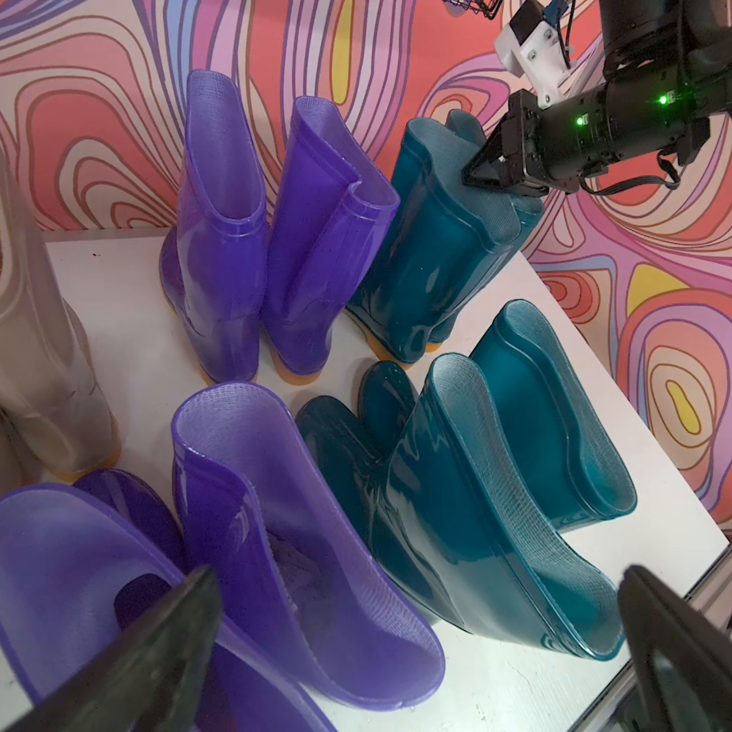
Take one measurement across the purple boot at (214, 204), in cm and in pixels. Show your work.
True span: about 27.0 cm
Edge pixels: (208, 376), (220, 74)
Span in pixels = sqrt((220 - 208)^2 + (376 - 74)^2) = 302 px
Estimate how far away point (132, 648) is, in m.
0.069
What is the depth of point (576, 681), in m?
0.452
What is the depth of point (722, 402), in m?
0.671
